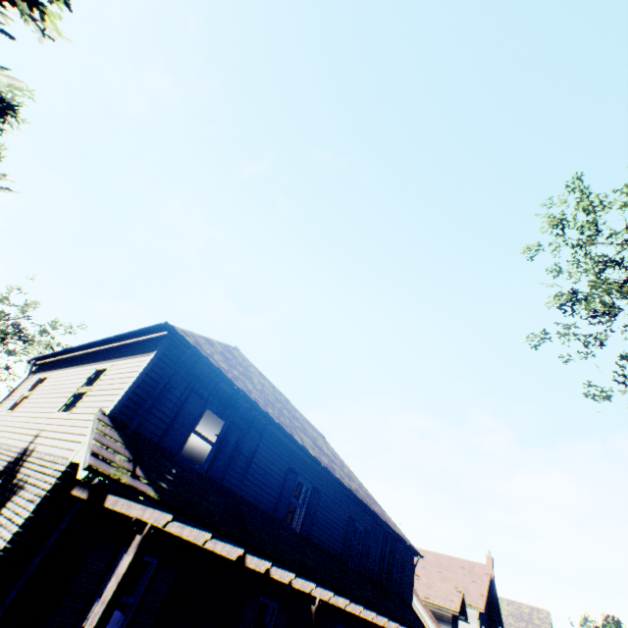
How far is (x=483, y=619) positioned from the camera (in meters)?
29.4

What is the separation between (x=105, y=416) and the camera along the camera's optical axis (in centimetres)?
684

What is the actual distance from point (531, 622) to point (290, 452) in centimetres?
5287

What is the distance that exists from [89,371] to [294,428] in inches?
303

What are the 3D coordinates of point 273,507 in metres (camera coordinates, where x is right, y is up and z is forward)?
(-1.36, -6.45, 10.45)

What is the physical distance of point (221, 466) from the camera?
29.7 feet

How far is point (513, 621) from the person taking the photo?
133 feet

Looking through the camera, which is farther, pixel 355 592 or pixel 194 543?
pixel 355 592

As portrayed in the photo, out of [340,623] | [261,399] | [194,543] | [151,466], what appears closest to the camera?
[194,543]

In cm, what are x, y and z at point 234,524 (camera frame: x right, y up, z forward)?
(-205, -538, 803)

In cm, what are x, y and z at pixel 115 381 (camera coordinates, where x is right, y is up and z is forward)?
(-514, -174, 812)

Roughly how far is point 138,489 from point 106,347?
5754mm

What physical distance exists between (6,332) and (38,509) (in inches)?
1968

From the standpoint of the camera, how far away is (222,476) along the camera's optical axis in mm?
9023

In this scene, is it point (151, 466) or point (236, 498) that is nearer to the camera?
point (151, 466)

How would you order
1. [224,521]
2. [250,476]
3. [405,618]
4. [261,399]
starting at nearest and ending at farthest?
1. [224,521]
2. [250,476]
3. [261,399]
4. [405,618]

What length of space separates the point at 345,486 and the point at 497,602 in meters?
36.3

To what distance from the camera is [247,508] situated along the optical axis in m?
9.31

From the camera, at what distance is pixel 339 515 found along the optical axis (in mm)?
13414

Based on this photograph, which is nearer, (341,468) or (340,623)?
(340,623)

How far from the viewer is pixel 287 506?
11.0 metres

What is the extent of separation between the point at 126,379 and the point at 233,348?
750 cm

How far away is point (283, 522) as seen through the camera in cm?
1066
